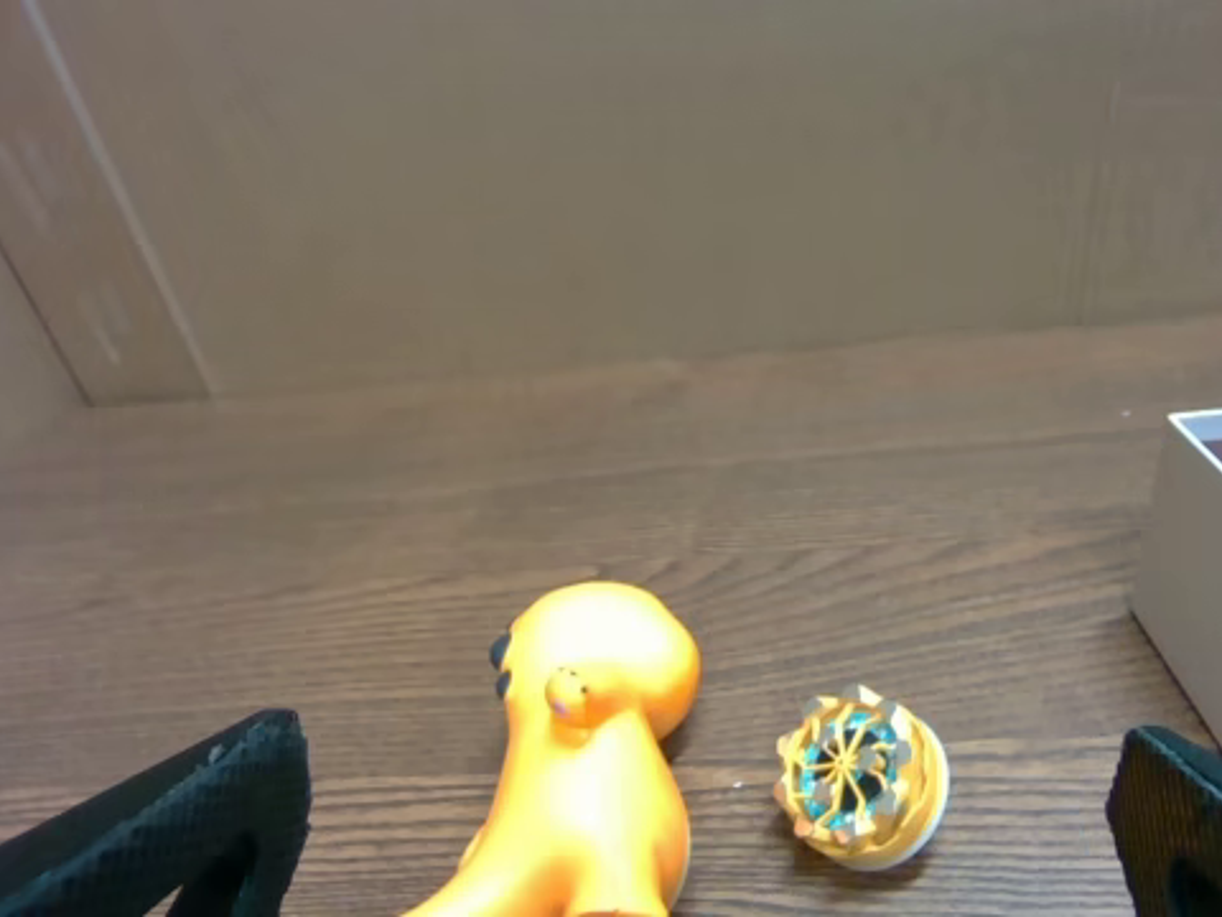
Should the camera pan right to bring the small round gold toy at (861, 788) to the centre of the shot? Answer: yes
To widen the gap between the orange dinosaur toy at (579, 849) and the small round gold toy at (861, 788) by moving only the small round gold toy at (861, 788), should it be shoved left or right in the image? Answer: right
